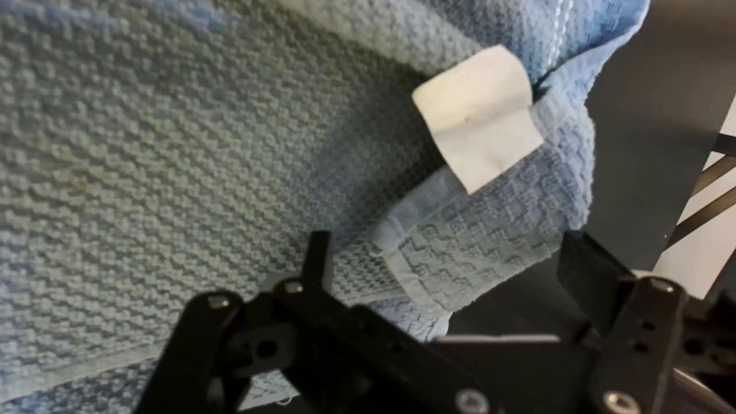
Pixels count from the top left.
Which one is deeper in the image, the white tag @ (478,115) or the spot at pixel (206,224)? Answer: The white tag @ (478,115)
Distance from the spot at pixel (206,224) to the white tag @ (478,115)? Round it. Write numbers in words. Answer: Ten centimetres
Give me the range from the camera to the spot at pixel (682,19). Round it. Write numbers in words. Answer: Thirty-two centimetres
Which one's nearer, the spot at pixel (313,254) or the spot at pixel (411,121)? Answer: The spot at pixel (313,254)
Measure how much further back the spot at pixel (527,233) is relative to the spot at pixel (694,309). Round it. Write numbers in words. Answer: Six centimetres
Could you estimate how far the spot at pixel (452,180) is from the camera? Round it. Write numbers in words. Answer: Sixteen centimetres
